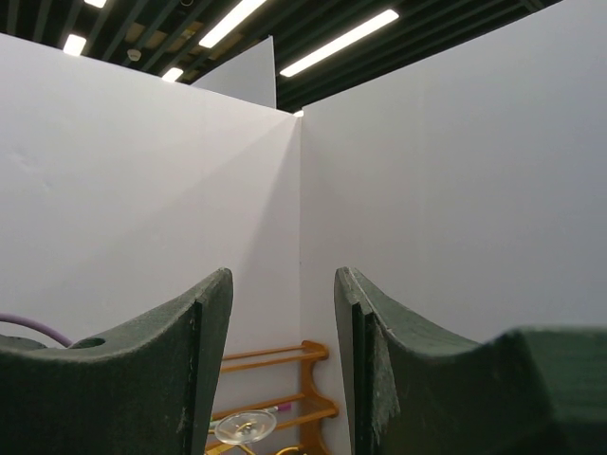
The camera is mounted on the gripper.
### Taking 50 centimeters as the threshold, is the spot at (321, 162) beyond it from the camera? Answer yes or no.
Yes.

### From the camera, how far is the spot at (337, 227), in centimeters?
97.9 centimeters.

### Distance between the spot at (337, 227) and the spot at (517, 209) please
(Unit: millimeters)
They're about 435 millimeters apart.

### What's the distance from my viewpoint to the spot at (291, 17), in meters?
I'd estimate 2.590 meters.

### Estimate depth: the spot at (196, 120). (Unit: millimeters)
906 millimeters.

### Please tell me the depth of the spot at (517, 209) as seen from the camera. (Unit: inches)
It's roughly 25.9 inches from the lens.

